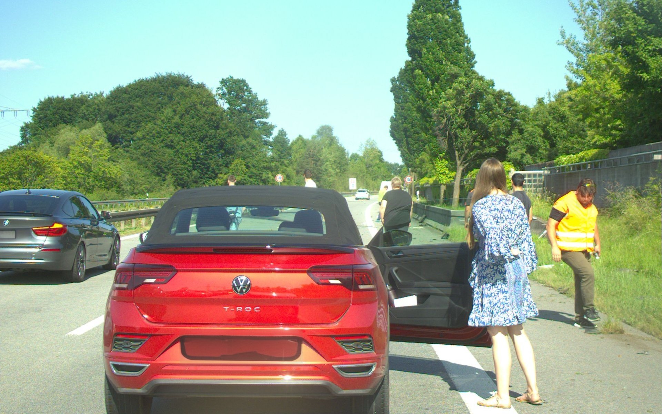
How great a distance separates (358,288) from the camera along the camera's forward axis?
22.5ft

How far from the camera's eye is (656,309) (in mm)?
14219

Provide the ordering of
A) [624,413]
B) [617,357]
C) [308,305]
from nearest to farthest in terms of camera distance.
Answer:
[308,305], [624,413], [617,357]

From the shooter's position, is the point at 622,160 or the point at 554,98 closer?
the point at 622,160

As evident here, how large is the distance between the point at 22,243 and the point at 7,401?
980cm

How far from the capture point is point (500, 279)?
26.3 feet

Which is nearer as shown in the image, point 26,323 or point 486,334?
point 486,334

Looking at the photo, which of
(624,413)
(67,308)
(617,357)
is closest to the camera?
(624,413)

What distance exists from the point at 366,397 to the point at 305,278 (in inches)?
30.5

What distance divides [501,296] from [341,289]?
1537 millimetres

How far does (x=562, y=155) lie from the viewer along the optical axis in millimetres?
50504

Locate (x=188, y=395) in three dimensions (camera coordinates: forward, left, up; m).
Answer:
(6.92, 0.82, -1.12)

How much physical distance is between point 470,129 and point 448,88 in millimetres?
9970

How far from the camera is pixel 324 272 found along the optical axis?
6839mm

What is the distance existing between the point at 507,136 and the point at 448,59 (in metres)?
11.5

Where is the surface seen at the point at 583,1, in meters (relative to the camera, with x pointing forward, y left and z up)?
(43.57, -9.40, 7.35)

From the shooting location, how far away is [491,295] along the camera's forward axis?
8053 millimetres

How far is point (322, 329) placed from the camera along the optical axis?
22.5 ft

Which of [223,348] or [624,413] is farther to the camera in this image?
[624,413]

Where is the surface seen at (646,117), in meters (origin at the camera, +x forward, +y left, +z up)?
(34.64, -9.32, 2.48)

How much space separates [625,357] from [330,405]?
433 centimetres

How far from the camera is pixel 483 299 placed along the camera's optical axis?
806 cm

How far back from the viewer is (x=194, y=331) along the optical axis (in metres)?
6.82
